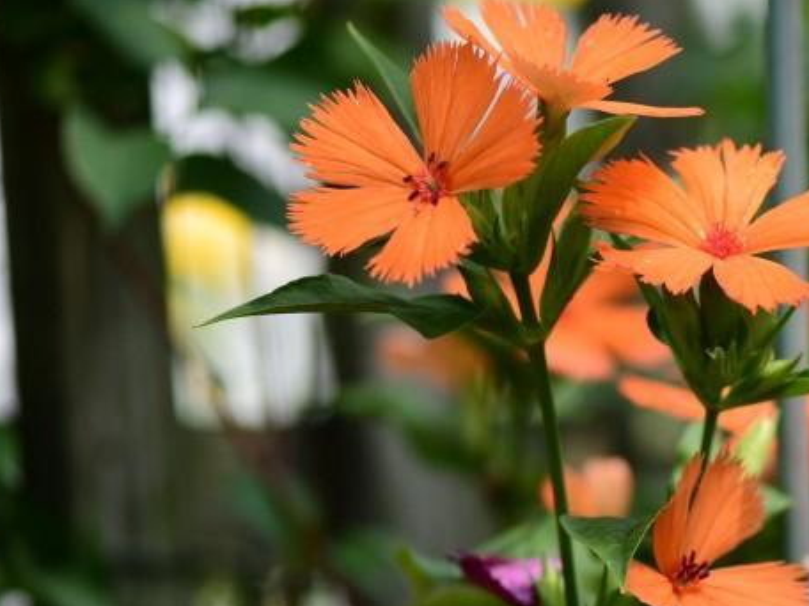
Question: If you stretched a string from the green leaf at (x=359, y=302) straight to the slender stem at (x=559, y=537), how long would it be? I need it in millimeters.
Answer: 56 millimeters

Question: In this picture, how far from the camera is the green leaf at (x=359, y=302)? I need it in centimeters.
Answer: 43.1 centimeters

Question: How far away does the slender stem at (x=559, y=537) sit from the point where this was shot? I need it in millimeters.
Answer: 454 millimeters

